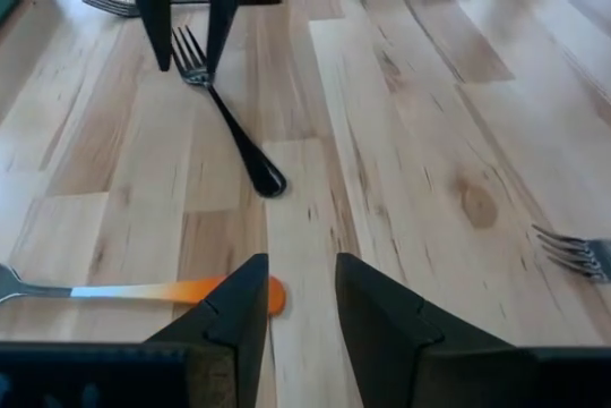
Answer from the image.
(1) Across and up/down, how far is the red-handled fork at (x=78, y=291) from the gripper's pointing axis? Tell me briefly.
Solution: It's 10.1 centimetres to the left and 3.9 centimetres down.
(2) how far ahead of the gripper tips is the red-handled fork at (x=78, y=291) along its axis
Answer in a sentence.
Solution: The approach-axis offset between the TCP and the red-handled fork at (x=78, y=291) is 4.9 centimetres.
